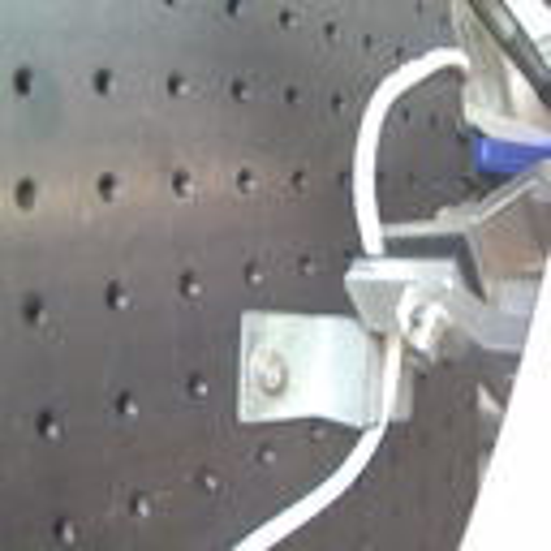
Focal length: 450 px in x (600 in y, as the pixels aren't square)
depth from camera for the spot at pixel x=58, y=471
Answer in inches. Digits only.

4.6

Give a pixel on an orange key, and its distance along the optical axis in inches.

no orange key in view

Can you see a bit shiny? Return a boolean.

true

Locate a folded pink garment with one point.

folded pink garment not found

